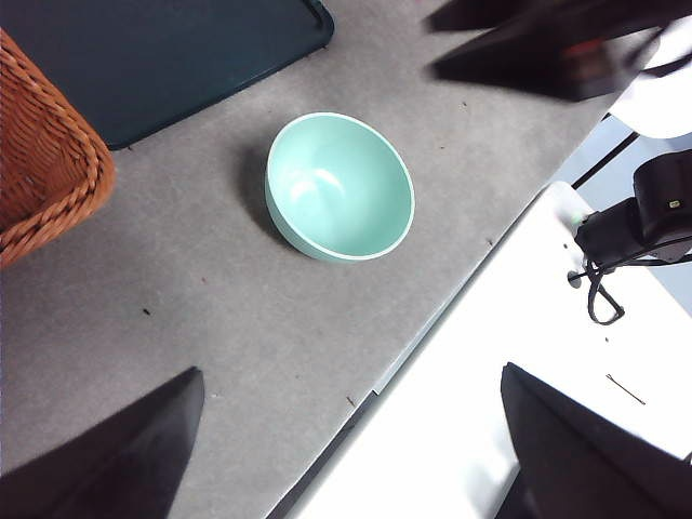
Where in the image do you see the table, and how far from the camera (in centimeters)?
[217, 314], 34.8 centimeters

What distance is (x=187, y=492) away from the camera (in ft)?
1.000

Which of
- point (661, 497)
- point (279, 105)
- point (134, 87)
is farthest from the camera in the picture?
point (279, 105)

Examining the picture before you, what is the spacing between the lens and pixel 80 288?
0.315 meters

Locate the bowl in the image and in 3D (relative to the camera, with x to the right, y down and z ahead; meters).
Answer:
[341, 187], at (-0.011, -0.063, 0.426)

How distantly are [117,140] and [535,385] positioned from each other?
34.2 cm

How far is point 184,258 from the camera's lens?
1.149 feet

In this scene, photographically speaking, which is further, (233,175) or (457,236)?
(457,236)

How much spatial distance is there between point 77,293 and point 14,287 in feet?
0.112

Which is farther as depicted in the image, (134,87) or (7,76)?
(134,87)

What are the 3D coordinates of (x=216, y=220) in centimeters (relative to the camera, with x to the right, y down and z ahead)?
(-10.4, -3.0, 37.1)

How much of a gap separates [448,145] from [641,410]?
1.090 ft

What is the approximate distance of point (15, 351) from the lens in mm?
290

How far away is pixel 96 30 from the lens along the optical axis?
0.373 metres

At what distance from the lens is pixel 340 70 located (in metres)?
0.474

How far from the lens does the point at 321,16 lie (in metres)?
0.479

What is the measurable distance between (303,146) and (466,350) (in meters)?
0.223

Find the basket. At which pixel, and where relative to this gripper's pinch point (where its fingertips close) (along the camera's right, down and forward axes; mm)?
[49, 162], offset (-187, -89, 177)

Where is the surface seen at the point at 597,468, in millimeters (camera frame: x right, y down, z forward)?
(40, 34, 80)

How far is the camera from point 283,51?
17.61 inches
